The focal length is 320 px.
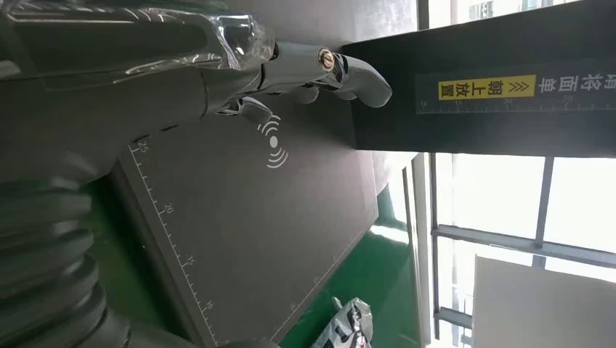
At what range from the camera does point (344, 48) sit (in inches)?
16.16
